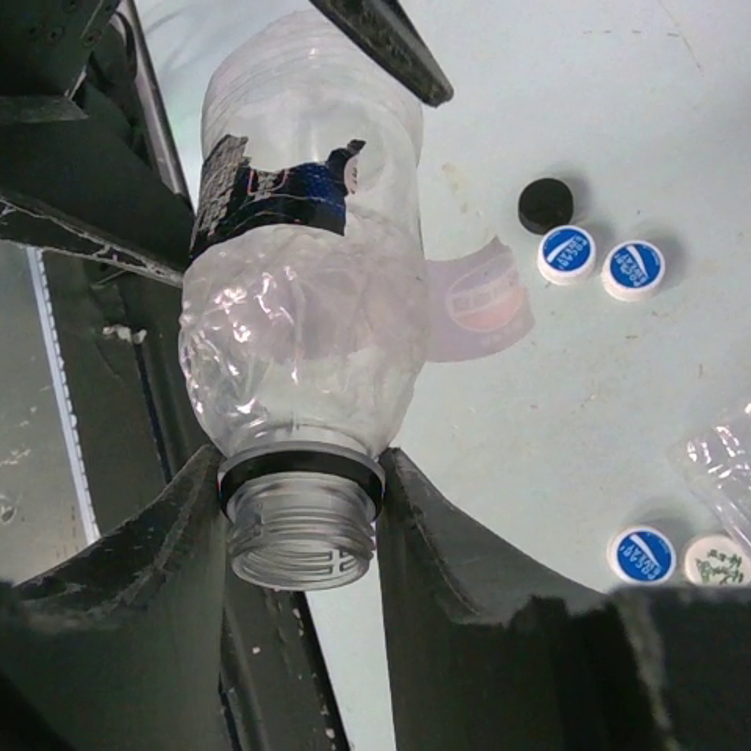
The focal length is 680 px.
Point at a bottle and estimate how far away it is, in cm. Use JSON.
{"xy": [304, 285], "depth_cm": 12.4}
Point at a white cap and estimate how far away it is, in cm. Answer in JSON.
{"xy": [636, 262], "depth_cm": 34.9}
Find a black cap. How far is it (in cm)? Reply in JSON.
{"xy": [543, 199], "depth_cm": 37.5}
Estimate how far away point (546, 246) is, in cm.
36.5
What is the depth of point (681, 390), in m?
0.346
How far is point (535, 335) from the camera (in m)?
0.374
